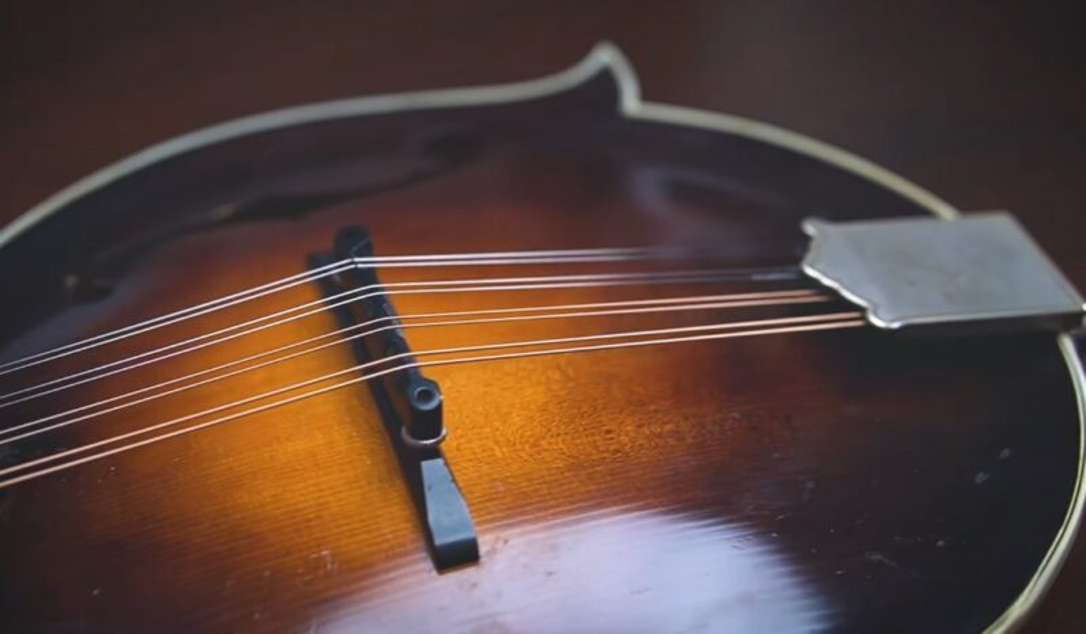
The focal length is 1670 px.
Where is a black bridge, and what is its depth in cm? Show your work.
Pixel: (402, 398)
Opposite edges: (337, 232), (462, 564)
Span in pixels = √((462 − 337)² + (564 − 232)²) = 355 px
Real span ≈ 9.5 cm
Depth = focal length × real span / span in pixels = 1670 × 9.5 / 355 = 44.7 cm
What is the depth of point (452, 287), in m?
0.510
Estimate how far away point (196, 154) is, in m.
0.565
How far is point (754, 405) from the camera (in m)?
0.478
